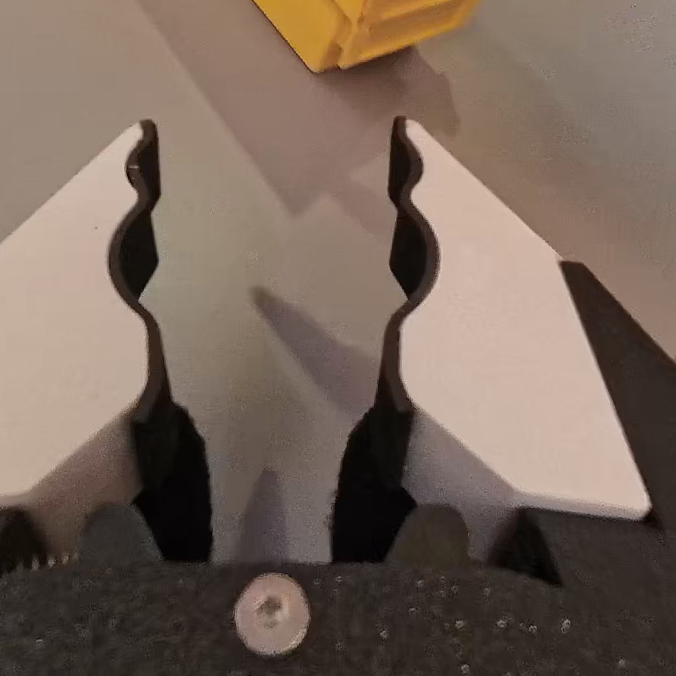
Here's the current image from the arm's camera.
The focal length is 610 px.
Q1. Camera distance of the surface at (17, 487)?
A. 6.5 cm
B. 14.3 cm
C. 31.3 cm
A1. A

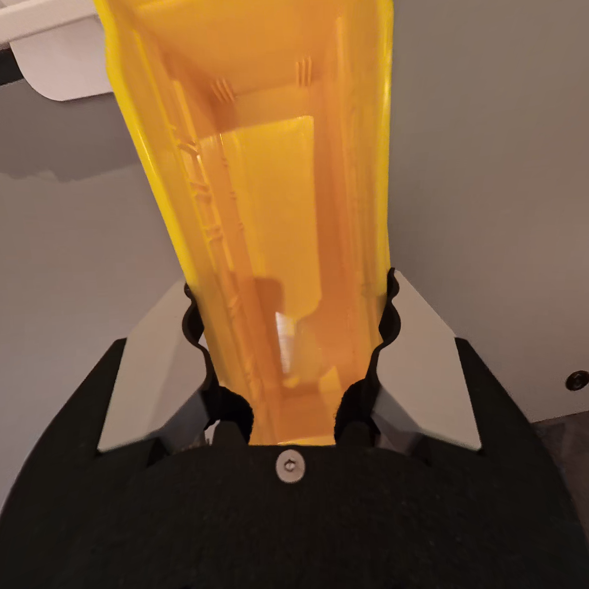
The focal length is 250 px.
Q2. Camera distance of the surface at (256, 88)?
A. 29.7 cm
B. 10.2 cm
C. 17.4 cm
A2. C

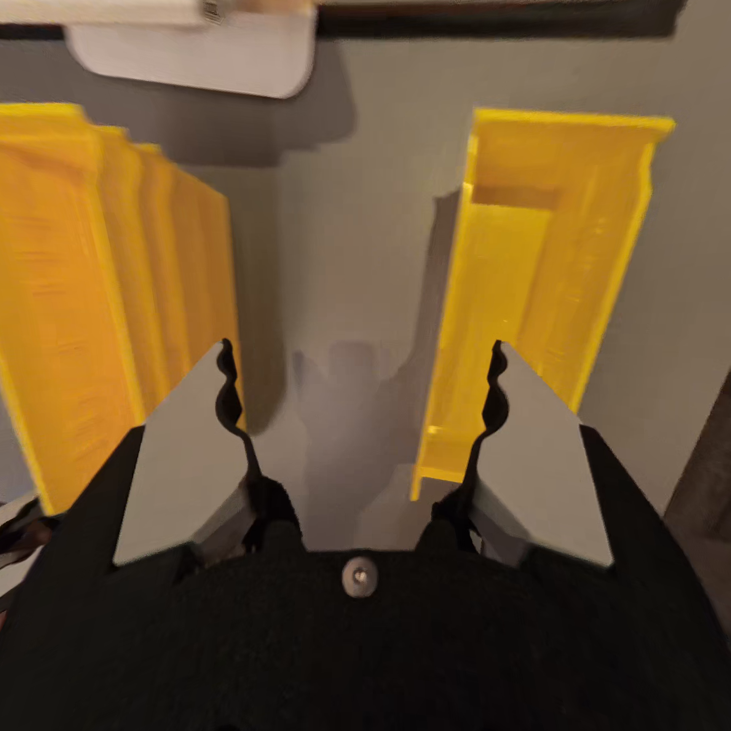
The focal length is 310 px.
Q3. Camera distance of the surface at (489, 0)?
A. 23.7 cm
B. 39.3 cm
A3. A

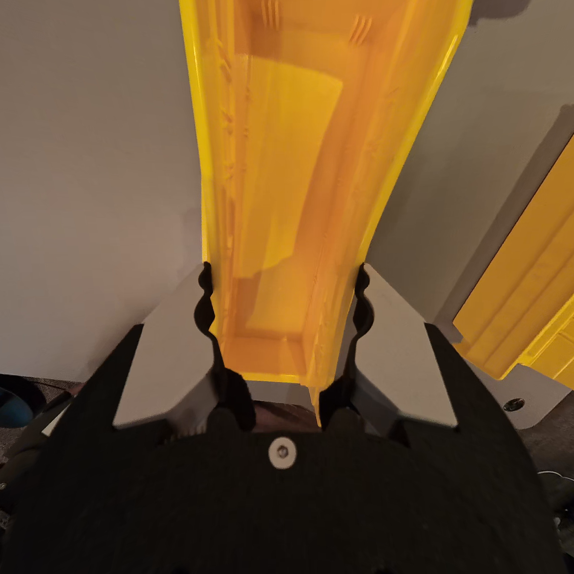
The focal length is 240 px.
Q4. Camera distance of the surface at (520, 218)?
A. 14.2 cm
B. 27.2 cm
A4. B

